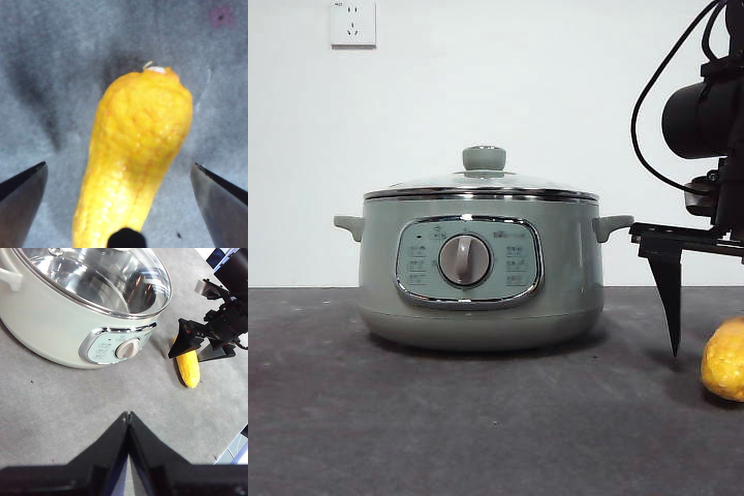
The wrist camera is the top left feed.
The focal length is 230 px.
How far does the corn at (x=135, y=155) sit from the gripper fingertips? Round it. Tell me briefly.
=> The distance separating the corn at (x=135, y=155) from the fingertips is 3 centimetres.
